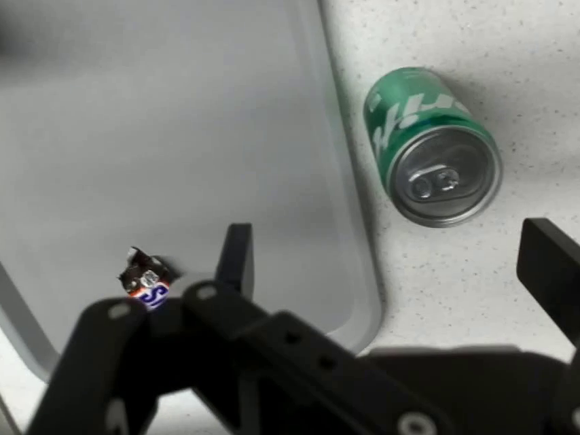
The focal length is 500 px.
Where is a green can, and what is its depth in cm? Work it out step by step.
Pixel: (424, 142)
Edge pixels: (383, 186), (468, 111)
Size in pixels = sqrt((468 - 383)**2 + (186 - 111)**2) = 113 px
Physical size ~ 5.2 cm
Distance = focal length * physical size / size in pixels = 500 * 5.2 / 113 = 23.0 cm
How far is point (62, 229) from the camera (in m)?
0.372
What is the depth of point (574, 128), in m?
0.322
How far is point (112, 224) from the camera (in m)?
0.367
